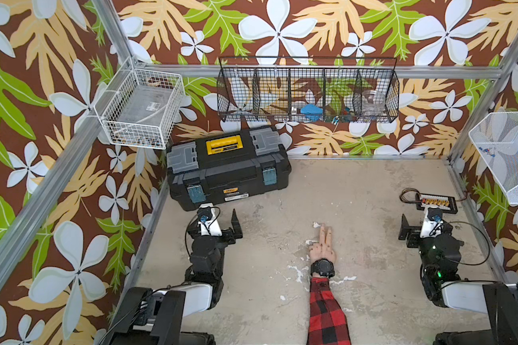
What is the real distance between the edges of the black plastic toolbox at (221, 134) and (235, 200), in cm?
24.1
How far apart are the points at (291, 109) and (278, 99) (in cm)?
8.7
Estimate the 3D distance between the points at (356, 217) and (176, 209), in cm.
64.9
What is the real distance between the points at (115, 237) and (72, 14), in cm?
59.7
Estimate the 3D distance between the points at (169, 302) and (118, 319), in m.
0.08
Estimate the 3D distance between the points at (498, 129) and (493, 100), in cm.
10.7
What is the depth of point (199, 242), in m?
0.69
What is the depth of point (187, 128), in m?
1.16
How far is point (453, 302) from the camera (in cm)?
63.9
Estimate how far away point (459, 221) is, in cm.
104.2
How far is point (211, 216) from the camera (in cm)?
75.2
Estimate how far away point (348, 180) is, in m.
1.15
